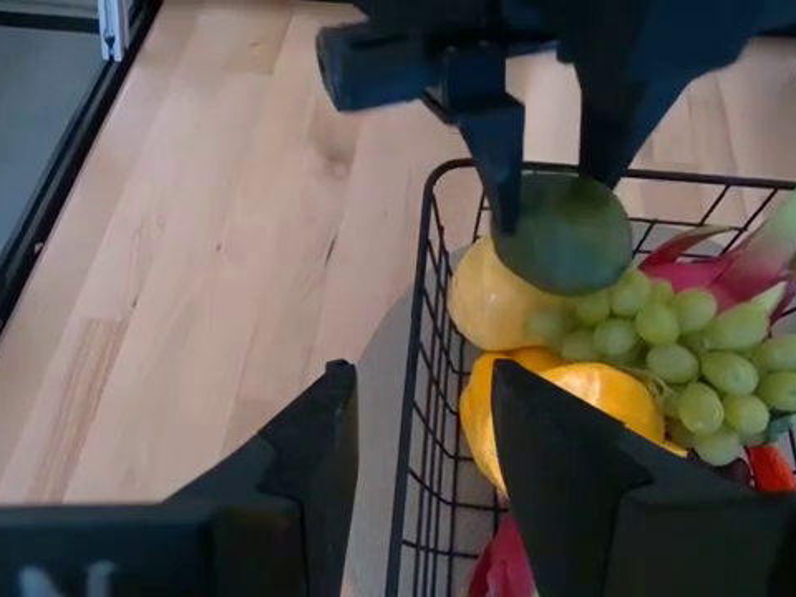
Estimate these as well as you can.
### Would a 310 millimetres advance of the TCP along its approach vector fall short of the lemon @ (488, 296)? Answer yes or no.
No.

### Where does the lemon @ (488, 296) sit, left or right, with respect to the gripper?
right

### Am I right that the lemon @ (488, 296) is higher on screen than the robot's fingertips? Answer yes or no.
Yes.

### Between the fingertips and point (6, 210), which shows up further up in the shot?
Point (6, 210).

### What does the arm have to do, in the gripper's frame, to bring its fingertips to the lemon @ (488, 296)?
53 millimetres right / 50 millimetres down / 186 millimetres forward.

